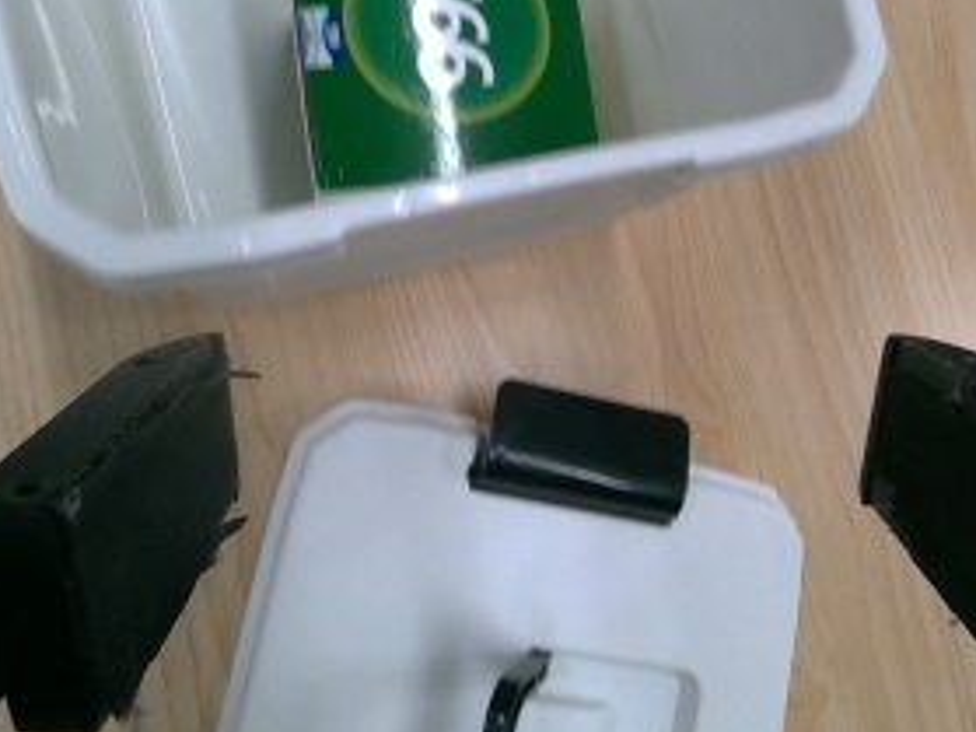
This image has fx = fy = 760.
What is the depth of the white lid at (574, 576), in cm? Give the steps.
Physical size ≈ 17.6 cm
Endpoints: (260, 576), (799, 576)
Apparent size = 799 - 260 = 539 px
Depth = focal length * physical size / apparent size = 760 * 17.6 / 539 = 24.8 cm
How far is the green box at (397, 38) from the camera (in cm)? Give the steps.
Physical size ≈ 7.4 cm
Endpoints: (298, 52), (579, 14)
Apparent size = sqrt((579 - 298)^2 + (52 - 14)^2) = 284 px
Depth = focal length * physical size / apparent size = 760 * 7.4 / 284 = 19.8 cm
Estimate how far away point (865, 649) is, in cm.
28.8
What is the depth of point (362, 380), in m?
0.26
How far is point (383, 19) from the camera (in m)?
0.19
